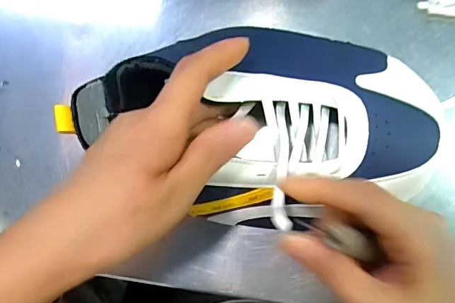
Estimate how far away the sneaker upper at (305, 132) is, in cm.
26.9
